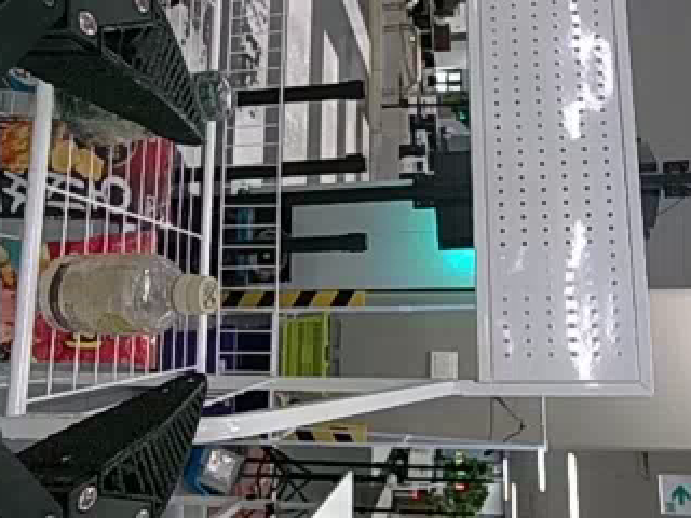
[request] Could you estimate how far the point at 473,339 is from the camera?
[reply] approximately 207.8 centimetres
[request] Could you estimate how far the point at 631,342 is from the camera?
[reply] approximately 49.0 centimetres
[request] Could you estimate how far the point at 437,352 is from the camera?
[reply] approximately 209.3 centimetres
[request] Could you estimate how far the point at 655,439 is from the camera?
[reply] approximately 187.4 centimetres
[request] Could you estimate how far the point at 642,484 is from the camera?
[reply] approximately 267.2 centimetres
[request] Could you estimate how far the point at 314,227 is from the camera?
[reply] approximately 243.8 centimetres
